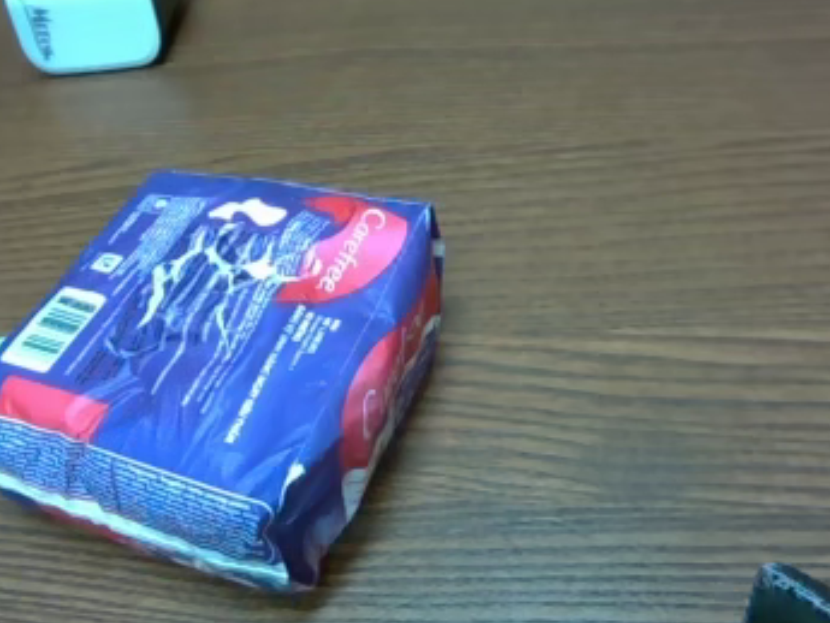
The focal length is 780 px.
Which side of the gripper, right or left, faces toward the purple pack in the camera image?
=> left
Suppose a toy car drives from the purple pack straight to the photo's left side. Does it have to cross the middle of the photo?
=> no
